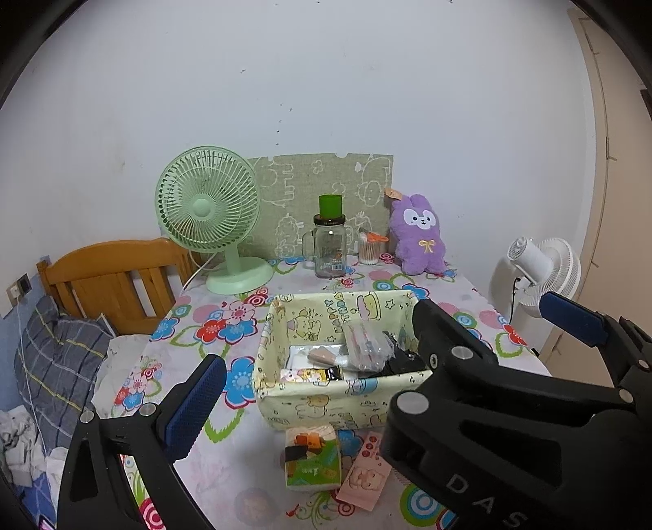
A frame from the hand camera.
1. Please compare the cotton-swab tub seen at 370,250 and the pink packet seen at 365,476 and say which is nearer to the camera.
the pink packet
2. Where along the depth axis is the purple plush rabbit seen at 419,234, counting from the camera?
about 58.1 cm
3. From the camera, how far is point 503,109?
about 50.9 cm
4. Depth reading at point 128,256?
about 61.2 cm
